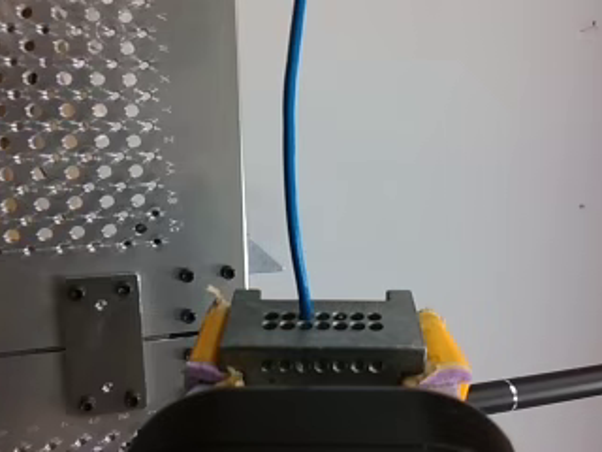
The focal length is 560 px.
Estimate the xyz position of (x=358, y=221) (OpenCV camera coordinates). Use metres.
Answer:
(0.118, -0.010, 1.162)

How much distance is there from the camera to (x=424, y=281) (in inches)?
47.93

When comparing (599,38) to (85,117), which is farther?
(599,38)

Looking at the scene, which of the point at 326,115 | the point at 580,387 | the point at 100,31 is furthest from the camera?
the point at 326,115

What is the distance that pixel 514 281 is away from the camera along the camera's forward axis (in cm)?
127.6

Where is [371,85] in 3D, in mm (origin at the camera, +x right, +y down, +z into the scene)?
(140, -278, 1130)

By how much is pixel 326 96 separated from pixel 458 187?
346mm

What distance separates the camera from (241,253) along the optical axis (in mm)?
417

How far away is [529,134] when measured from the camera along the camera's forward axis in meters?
1.234

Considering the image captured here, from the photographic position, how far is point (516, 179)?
4.071 ft

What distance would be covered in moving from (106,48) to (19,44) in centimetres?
5.1

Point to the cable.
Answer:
[290,142]

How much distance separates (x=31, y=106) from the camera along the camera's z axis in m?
0.370

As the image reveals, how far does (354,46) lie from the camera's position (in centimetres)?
111.2

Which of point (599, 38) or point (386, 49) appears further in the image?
point (599, 38)

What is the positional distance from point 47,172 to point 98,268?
0.071 meters

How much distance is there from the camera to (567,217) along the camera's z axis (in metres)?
1.287

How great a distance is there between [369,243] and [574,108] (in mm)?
559
